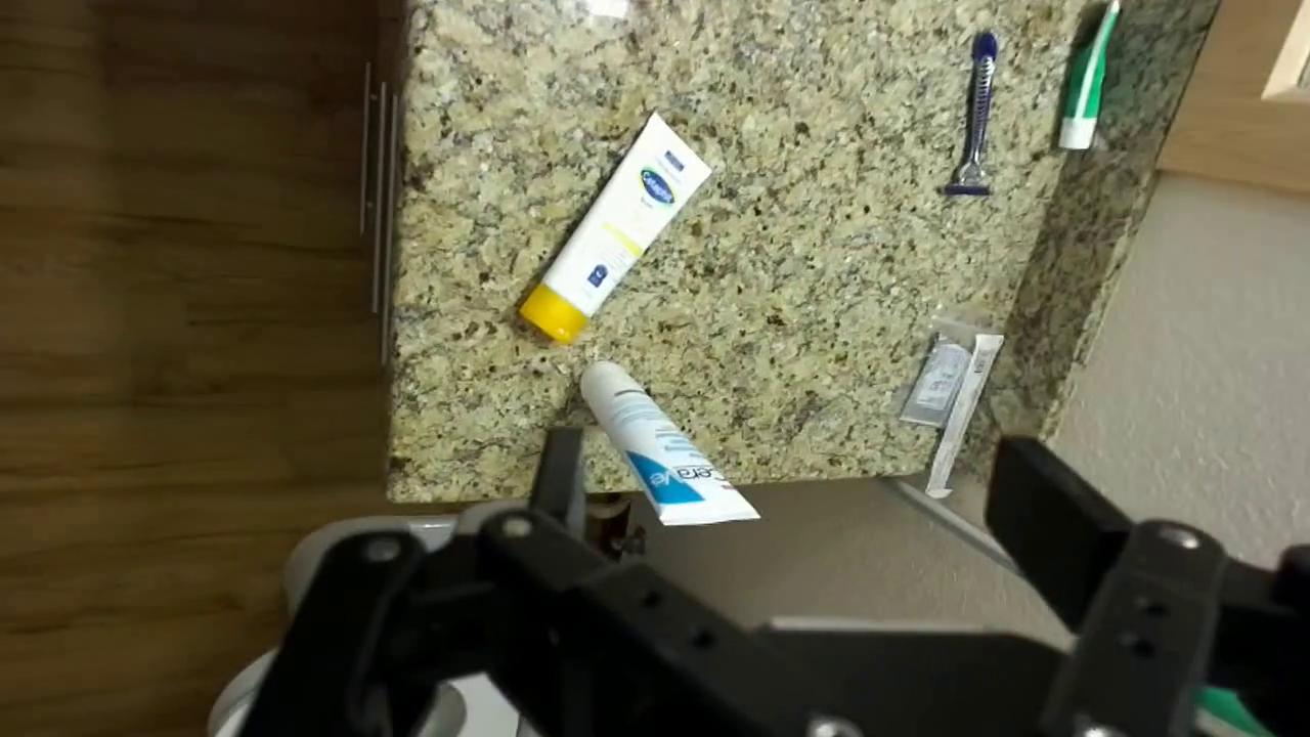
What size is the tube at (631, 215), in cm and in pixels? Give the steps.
True size ≈ 16.4 cm
Endpoints: (549, 336), (683, 141)
Size in the image = √((683 - 549)² + (336 - 141)²) = 237 px
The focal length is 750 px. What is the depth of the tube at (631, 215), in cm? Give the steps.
Distance = focal length × true size / size in the image = 750 × 16.4 / 237 = 51.9 cm
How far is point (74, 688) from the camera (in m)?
1.46
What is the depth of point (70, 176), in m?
1.10
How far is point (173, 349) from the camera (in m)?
1.26
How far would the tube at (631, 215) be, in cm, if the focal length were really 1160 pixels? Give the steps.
Distance = focal length × true size / size in the image = 1160 × 16.4 / 237 = 80.3 cm
